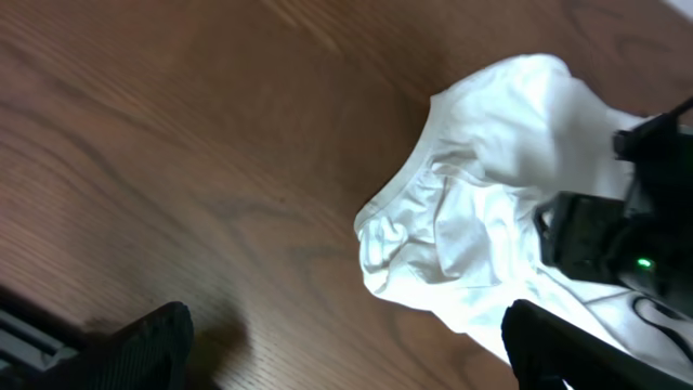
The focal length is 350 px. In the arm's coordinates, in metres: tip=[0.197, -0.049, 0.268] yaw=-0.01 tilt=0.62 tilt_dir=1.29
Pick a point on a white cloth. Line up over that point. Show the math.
White cloth: pixel (513, 145)
Spot straight below the gripper: (297, 262)
Offset right in the image ≈ 0.257 m
Offset up in the image ≈ 0.141 m
Image right, in the arm's axes = (cos(yaw), sin(yaw)) = (cos(-0.01), sin(-0.01)) = (1.000, -0.010)
Image up, in the arm's axes = (-sin(yaw), cos(yaw)) = (0.010, 1.000)
Move = offset right × image right + offset up × image up = 0.257 × (1.000, -0.010) + 0.141 × (0.010, 1.000) = (0.258, 0.138) m
New position = tip + move = (0.197, -0.049) + (0.258, 0.138) = (0.455, 0.089) m
Length of the move = √(0.258² + 0.138²) = 0.293 m
Lined up before moving (within 0.02 m)? 0.293 ≥ 0.02, so no
